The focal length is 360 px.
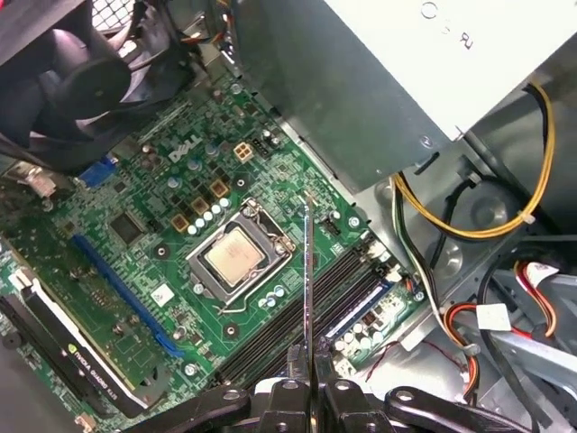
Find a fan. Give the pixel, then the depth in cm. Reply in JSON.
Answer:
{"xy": [81, 62], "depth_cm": 14.6}

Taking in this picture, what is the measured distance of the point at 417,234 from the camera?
0.277 metres

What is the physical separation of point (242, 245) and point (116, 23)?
15.0cm

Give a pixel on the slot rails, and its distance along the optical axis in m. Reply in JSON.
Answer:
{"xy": [280, 329], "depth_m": 0.252}

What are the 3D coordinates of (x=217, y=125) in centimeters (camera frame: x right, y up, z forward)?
(-5.1, 7.1, 26.4)

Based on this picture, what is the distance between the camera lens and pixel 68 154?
7.37 inches

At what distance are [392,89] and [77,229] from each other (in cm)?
23.1

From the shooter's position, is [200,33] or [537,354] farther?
[200,33]

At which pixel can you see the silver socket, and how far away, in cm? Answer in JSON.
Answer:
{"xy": [236, 255], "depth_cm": 25.2}

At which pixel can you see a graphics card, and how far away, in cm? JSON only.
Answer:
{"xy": [62, 339], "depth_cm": 18.1}

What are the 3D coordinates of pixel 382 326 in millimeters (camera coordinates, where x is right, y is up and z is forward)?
(69, -76, 258)

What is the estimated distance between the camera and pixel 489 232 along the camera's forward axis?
0.215 metres

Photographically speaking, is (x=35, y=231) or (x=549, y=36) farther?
(x=35, y=231)

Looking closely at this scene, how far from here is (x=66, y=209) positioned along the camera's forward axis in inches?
9.97

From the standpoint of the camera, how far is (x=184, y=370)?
25.0 centimetres

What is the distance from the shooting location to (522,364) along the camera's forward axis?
193 millimetres

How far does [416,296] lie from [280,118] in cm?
16.8

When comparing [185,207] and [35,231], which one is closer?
[35,231]

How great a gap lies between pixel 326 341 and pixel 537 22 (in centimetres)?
20.4

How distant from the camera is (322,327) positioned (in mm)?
249

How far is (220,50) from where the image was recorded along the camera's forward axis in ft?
0.811
